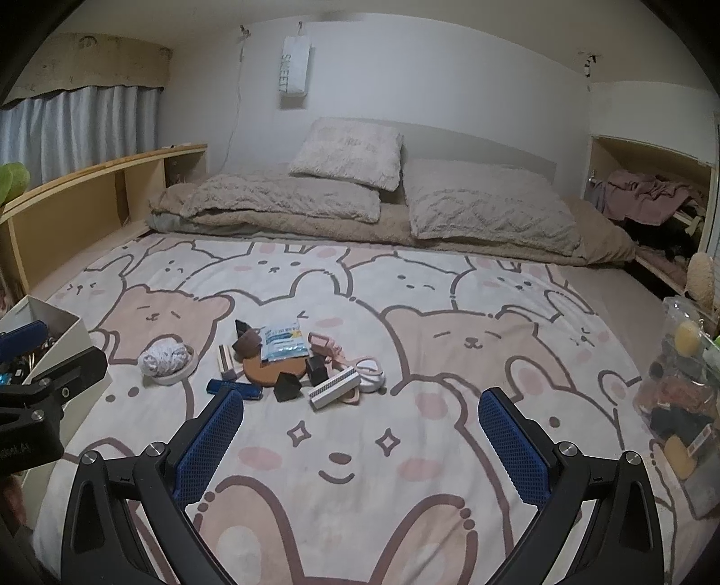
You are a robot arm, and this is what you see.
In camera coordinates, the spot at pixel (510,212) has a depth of 31.3 inches.
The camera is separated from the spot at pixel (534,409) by 12.5 inches.
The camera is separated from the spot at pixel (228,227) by 31.2 inches.
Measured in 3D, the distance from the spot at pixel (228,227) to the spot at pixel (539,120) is 56.0 inches.
